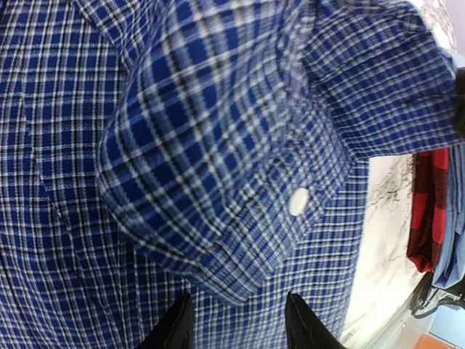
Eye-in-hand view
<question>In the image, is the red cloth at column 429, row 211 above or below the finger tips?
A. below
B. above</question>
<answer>B</answer>
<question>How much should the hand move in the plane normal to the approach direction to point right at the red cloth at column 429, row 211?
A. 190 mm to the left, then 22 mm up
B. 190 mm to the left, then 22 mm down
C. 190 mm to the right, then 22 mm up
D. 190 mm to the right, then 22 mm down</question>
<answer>D</answer>
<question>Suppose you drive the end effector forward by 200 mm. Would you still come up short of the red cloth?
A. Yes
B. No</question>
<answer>B</answer>
